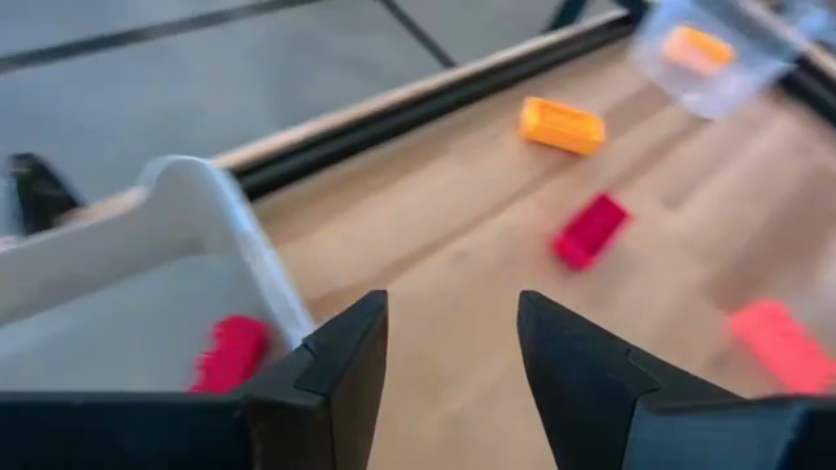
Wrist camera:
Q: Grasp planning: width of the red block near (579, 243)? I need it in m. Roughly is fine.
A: 0.03 metres.
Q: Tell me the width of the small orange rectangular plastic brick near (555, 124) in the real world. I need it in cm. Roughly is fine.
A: 4 centimetres.
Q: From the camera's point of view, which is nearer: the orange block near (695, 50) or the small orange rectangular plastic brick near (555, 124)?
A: The small orange rectangular plastic brick.
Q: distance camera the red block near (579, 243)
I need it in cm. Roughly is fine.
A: 30 centimetres.
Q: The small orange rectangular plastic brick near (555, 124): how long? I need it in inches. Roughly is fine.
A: 3 inches.
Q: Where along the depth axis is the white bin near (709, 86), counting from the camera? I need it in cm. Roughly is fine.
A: 44 centimetres.
